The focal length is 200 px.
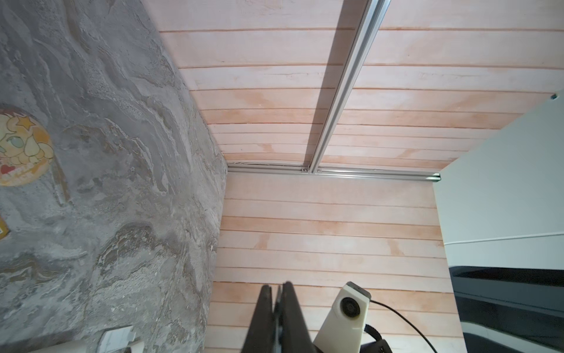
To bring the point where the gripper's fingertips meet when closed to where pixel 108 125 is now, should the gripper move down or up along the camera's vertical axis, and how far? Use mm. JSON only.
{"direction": "up", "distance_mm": 120}

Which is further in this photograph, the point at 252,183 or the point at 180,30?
the point at 252,183

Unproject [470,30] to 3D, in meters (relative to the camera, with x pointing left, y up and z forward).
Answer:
(-0.375, 0.274, 0.381)

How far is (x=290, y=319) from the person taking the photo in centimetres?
7.1

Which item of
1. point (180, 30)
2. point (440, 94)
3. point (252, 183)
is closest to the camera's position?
point (180, 30)

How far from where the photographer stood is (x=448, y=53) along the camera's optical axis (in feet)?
1.39

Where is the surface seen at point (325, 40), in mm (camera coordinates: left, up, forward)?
(-101, 273, 406)

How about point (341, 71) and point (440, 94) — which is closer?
point (341, 71)

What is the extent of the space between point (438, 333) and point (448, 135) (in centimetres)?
66.7

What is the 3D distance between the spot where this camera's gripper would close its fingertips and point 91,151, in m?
0.28

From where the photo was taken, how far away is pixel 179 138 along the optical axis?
1.435ft

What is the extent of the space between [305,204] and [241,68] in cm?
57.2

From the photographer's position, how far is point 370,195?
0.88 m

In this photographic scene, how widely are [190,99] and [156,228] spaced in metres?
0.29

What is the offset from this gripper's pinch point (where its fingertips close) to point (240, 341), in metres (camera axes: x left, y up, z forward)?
(0.128, -0.485, 0.620)

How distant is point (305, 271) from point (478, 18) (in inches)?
31.06

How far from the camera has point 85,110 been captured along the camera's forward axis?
0.23 m

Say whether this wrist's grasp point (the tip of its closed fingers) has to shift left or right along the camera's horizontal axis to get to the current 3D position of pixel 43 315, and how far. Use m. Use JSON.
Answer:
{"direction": "left", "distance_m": 0.226}

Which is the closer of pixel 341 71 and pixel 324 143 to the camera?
pixel 341 71

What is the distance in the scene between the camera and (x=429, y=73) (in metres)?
0.46

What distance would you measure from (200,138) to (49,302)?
0.42 m

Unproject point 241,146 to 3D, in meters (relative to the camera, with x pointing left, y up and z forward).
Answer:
(0.135, 0.128, 0.775)

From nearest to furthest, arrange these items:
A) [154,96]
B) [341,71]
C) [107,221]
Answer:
[107,221] → [154,96] → [341,71]

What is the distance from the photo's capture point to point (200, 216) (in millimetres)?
571

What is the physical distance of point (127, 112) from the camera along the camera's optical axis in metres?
0.29

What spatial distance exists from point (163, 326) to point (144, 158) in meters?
0.32

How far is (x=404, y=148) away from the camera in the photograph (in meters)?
0.74
